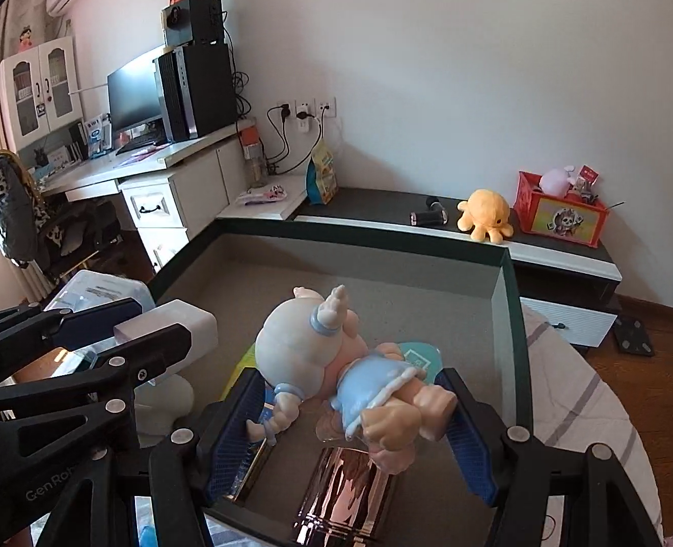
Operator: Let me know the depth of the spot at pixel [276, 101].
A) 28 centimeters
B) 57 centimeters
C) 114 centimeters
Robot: C
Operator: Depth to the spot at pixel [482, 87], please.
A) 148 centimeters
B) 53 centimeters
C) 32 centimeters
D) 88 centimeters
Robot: D
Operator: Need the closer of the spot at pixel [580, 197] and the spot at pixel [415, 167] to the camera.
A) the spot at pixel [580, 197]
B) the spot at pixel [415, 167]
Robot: A
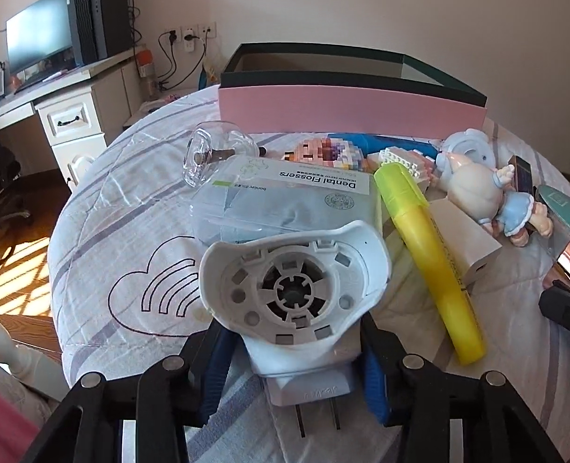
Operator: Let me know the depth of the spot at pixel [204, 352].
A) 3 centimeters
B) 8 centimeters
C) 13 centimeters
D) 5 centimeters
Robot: B
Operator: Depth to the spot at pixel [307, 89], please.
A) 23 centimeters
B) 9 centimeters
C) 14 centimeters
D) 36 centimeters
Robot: A
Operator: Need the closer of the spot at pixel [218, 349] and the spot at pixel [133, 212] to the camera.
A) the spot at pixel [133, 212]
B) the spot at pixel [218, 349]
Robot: B
